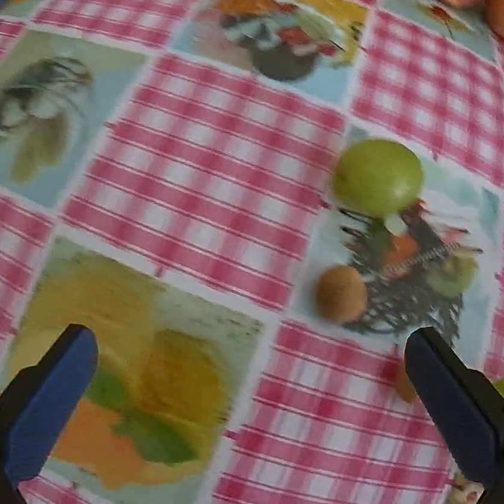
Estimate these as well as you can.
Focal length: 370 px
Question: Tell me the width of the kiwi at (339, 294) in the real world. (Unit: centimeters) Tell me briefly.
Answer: For the kiwi at (339, 294), the width is 2.5 cm.

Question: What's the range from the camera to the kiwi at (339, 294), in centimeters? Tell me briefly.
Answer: The kiwi at (339, 294) sits 15.7 cm from the camera.

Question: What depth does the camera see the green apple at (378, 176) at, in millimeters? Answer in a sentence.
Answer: The distance between the lens and the green apple at (378, 176) is 166 mm.

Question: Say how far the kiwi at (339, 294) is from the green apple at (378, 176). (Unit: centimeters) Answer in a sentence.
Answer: Taking depth into account, the kiwi at (339, 294) and the green apple at (378, 176) are 5.8 cm apart.

